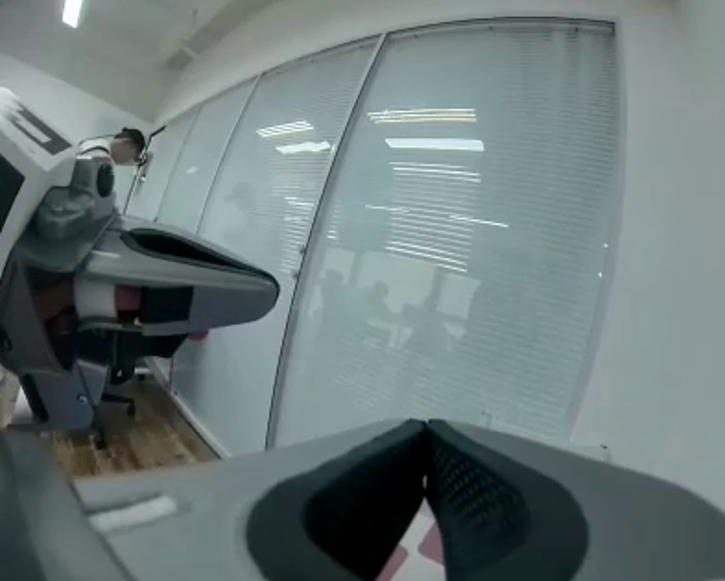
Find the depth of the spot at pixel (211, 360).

approximately 1.61 m

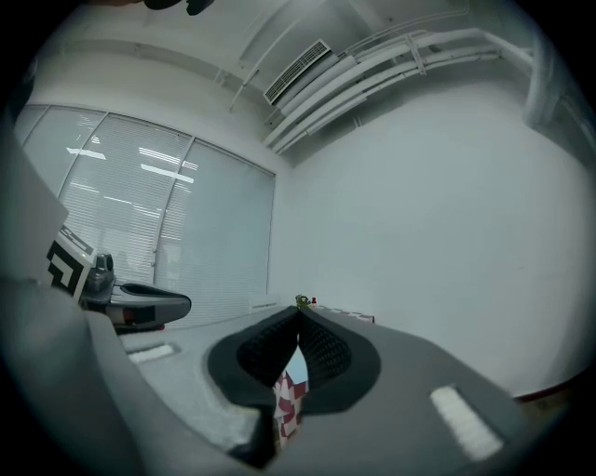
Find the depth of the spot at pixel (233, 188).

approximately 1.39 m

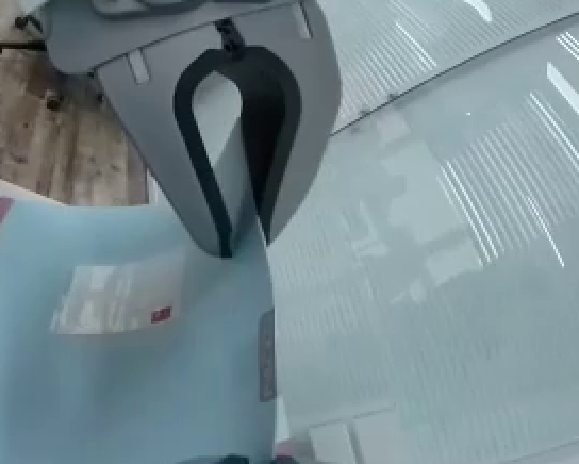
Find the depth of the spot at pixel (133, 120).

approximately 0.11 m

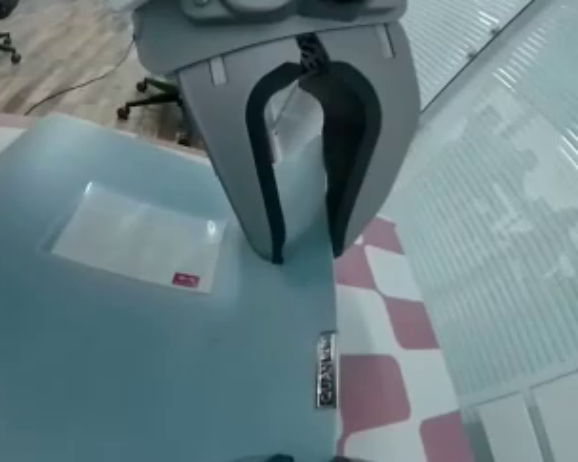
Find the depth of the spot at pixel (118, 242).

approximately 0.18 m

